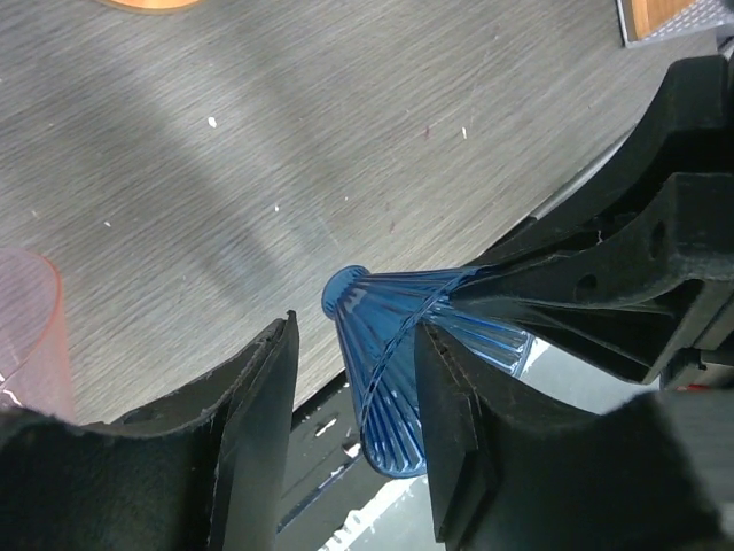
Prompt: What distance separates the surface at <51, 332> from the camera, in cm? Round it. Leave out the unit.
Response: 24

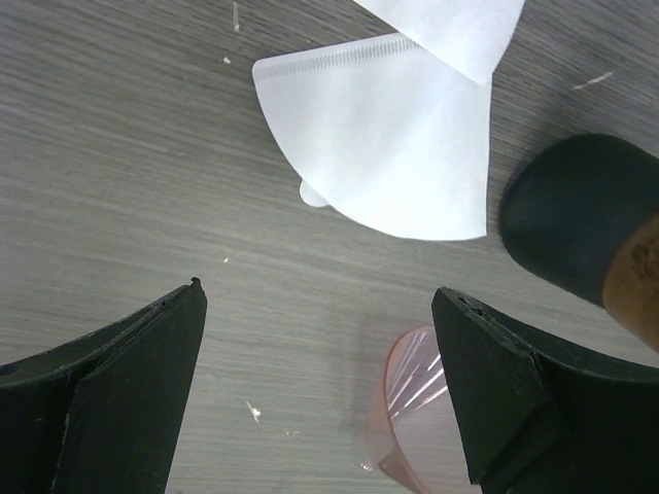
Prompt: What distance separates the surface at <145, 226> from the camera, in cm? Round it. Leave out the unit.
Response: 21

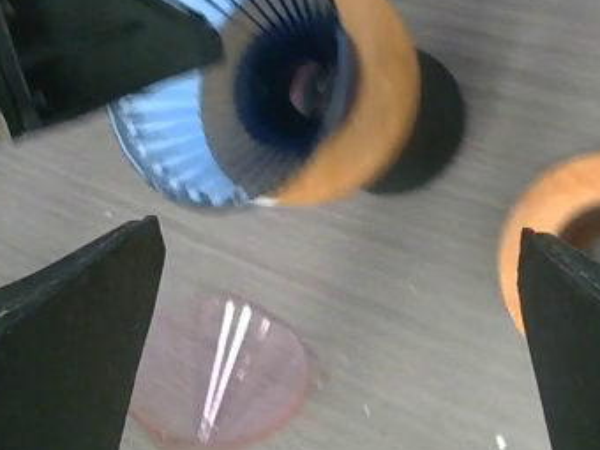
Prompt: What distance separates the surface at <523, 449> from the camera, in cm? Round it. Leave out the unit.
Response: 38

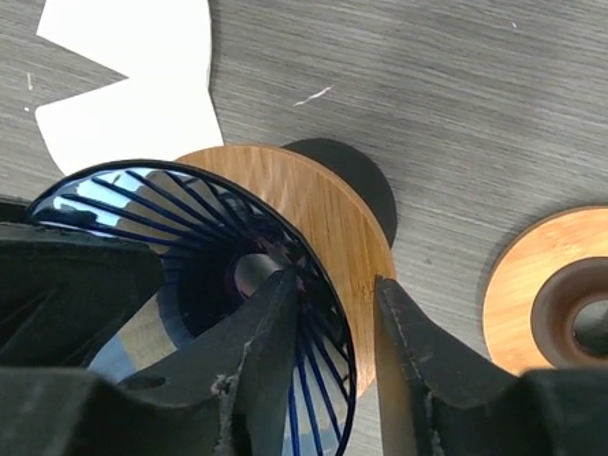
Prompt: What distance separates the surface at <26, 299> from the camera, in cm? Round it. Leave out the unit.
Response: 12

